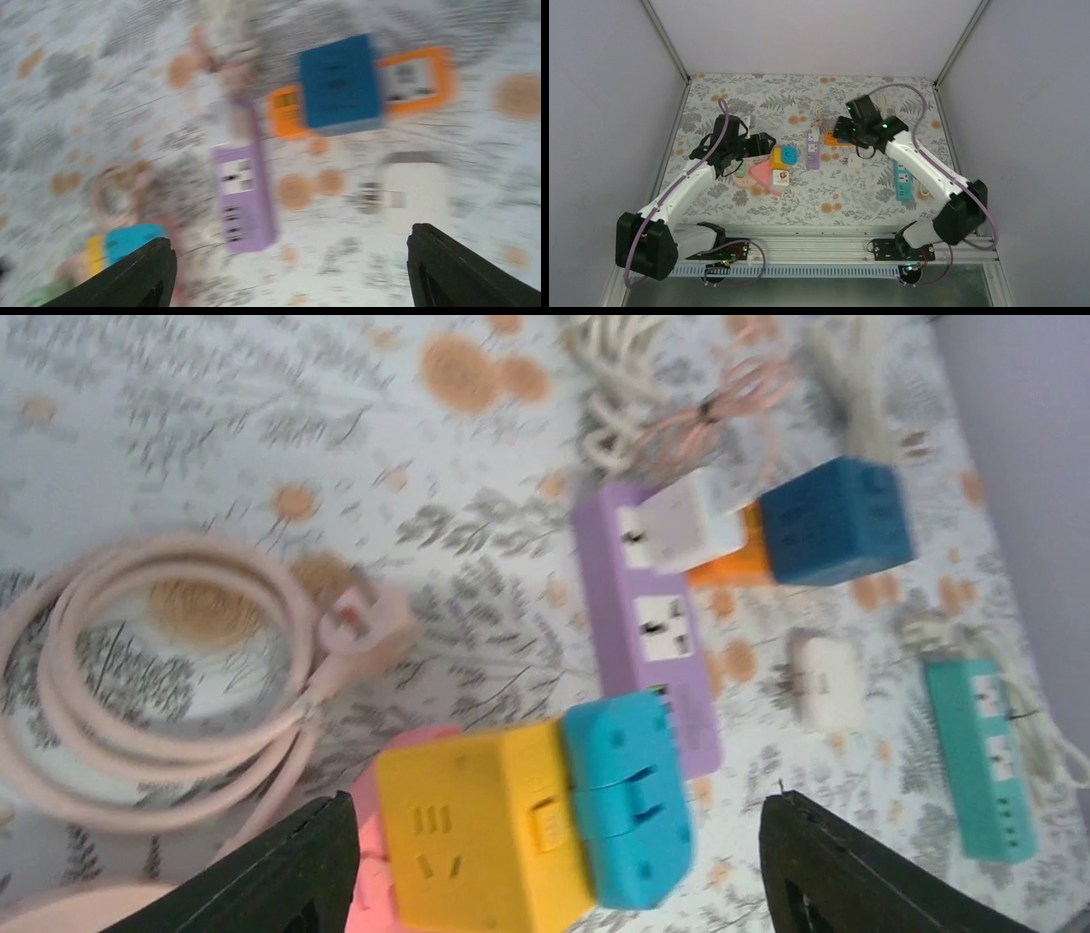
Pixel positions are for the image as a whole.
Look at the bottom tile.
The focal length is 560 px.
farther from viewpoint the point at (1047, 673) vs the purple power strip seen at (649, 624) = point at (1047, 673)
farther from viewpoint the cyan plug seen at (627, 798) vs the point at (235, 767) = point at (235, 767)
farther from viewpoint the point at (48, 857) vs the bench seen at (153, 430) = bench seen at (153, 430)
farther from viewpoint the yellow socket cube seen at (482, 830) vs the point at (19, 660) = point at (19, 660)
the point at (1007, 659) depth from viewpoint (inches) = 19.3
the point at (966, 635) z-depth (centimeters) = 51.0
